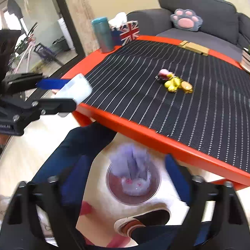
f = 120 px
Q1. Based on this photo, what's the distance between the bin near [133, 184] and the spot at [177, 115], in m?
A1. approximately 0.465 meters

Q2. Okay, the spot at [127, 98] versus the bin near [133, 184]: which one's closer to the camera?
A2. the spot at [127, 98]

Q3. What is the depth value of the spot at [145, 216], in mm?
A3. approximately 422 millimeters

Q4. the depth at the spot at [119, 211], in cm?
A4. approximately 50.6 centimeters

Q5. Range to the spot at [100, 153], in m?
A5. approximately 0.712 meters

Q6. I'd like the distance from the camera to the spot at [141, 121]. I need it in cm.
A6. approximately 21.4 centimeters

